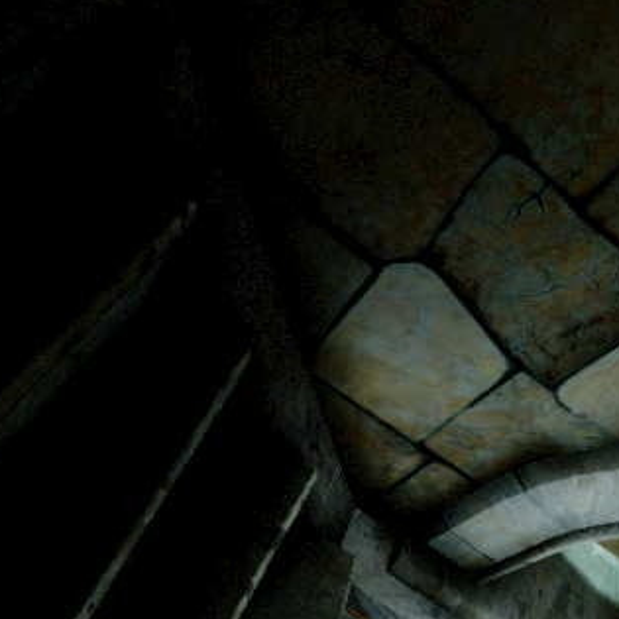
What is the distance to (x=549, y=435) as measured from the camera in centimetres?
176

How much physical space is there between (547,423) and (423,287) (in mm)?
542

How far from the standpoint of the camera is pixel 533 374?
5.46 feet

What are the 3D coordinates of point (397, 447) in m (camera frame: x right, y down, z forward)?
(0.29, 0.46, 2.01)

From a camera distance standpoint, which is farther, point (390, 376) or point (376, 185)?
point (390, 376)

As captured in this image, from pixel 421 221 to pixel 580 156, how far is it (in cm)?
37

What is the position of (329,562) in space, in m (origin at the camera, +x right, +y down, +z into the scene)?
(0.07, 0.80, 1.88)

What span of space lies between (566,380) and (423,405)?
420 millimetres

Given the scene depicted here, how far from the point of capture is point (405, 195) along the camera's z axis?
1.52m

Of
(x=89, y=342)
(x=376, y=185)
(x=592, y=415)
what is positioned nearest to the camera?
(x=89, y=342)

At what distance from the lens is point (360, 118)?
57.4 inches

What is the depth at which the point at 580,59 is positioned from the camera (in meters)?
1.24

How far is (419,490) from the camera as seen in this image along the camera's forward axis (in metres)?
2.10

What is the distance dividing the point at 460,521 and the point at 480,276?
0.94 meters

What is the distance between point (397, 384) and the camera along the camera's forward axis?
1.86 metres

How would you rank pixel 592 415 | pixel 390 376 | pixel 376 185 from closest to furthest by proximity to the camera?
pixel 376 185, pixel 592 415, pixel 390 376

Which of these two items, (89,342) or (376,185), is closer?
(89,342)

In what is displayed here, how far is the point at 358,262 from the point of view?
65.7 inches

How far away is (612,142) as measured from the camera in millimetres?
1297

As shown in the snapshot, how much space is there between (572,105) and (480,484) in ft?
3.87

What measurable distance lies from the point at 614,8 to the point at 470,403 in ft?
3.31

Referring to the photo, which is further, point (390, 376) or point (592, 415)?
point (390, 376)

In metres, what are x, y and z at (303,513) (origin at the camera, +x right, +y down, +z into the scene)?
(-0.01, 0.63, 1.84)
